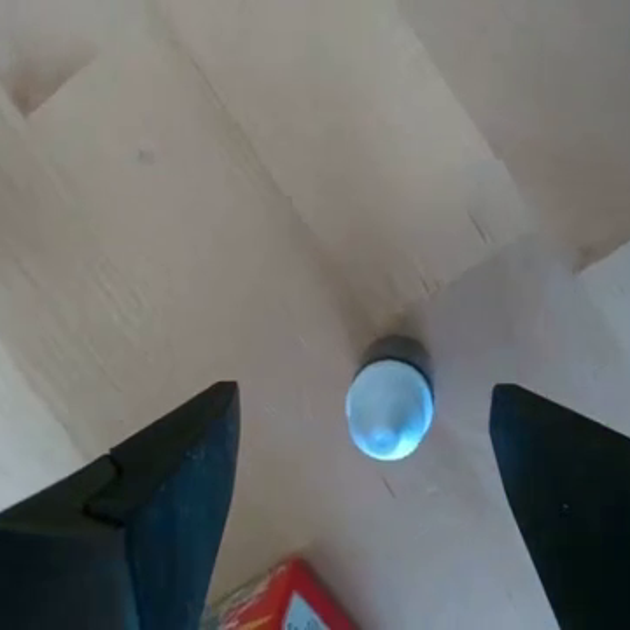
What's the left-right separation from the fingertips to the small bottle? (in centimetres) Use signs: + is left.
-0.3
